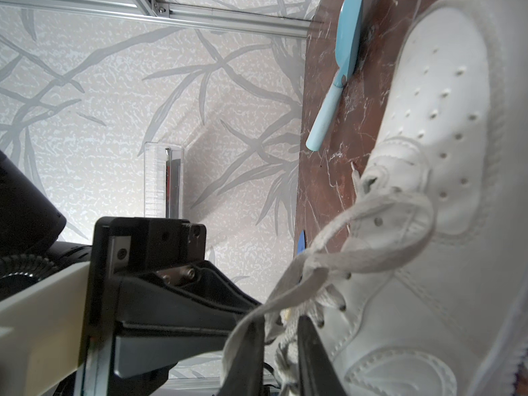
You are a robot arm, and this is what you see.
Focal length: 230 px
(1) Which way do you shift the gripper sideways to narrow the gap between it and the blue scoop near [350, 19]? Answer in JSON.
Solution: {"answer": "right"}
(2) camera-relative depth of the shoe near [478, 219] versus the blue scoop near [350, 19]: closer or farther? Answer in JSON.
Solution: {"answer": "closer"}
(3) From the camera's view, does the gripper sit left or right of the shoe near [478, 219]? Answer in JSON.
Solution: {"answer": "left"}
